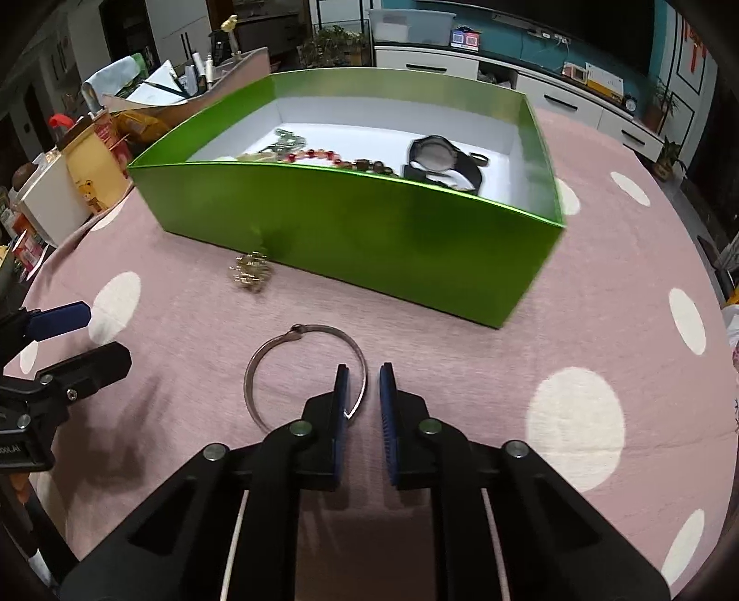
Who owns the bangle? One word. Unknown
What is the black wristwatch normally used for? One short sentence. It is used to tell the time.
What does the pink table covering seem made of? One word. Fabric
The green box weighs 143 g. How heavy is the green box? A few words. 143 g
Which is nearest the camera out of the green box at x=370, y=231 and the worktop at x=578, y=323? the green box
